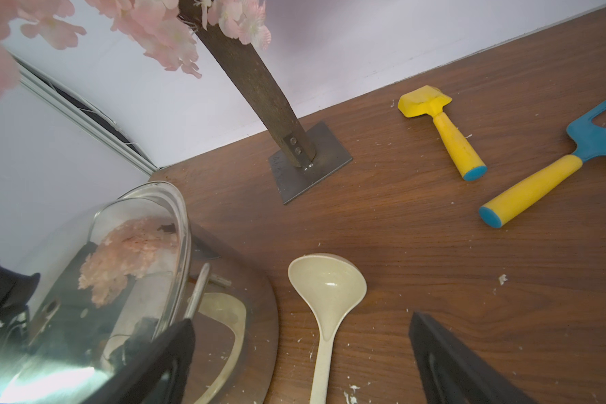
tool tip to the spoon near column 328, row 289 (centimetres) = 19.4
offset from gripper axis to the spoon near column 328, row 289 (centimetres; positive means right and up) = 4.2, -12.5
